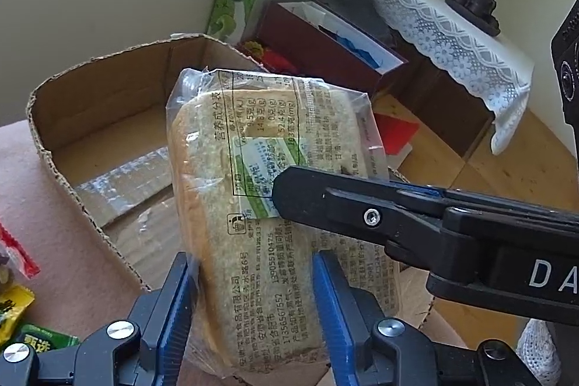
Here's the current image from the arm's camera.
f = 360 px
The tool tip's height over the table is 9.2 cm.
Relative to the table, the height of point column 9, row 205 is 0.0 cm.
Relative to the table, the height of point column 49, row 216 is 0.0 cm.
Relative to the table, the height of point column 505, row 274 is 16.7 cm.
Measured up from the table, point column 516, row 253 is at 17.1 cm.
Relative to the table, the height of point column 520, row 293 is 16.7 cm.
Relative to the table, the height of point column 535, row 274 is 17.1 cm.
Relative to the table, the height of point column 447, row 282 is 15.8 cm.
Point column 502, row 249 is 16.9 cm above the table.
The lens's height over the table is 20.8 cm.
